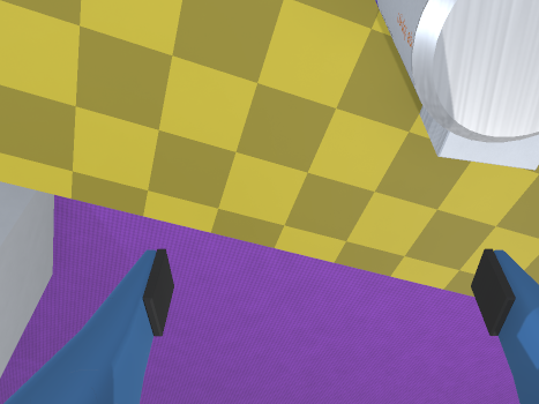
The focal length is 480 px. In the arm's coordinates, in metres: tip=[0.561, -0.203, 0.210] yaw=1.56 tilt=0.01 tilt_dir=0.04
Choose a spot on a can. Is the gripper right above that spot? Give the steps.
Can: at (511, 34)
Spot straight below the gripper: (307, 55)
Error right in the image ≈ 0.039 m
Error up in the image ≈ 0.057 m
Image right, in the arm's axes = (cos(yaw), sin(yaw)) = (cos(1.56), sin(1.56)) = (0.011, 1.000)
Image up, in the arm's axes = (-sin(yaw), cos(yaw)) = (-1.000, 0.011)
Move = error right · image right + error up · image up = 0.039 · (0.011, 1.000) + 0.057 · (-1.000, 0.011) = (-0.057, 0.040) m
Goal = tip + move = (0.561, -0.203) + (-0.057, 0.040) = (0.504, -0.163) m
Length of the move = √((-0.057)² + 0.040²) = 0.070 m
Lined up (within 0.02 m)? 0.070 ≥ 0.02, so no
